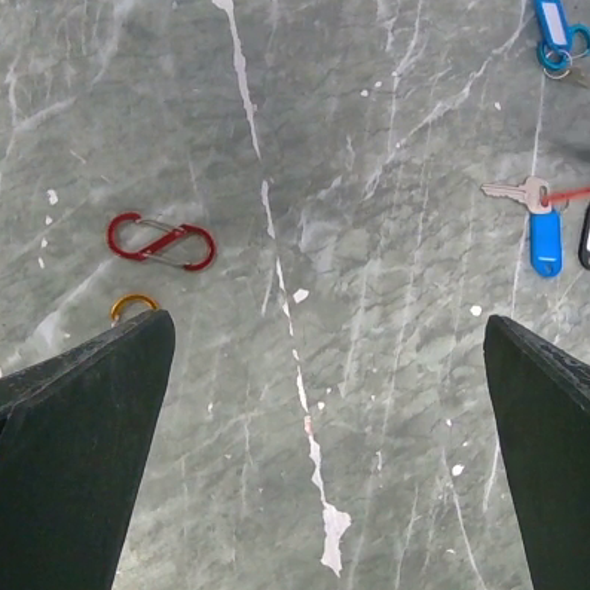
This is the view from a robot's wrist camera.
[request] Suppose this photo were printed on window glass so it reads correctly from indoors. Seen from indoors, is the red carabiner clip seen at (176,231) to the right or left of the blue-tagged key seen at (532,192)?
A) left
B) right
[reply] A)
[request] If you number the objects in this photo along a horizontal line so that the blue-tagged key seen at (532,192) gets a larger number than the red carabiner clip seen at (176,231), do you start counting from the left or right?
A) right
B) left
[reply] B)
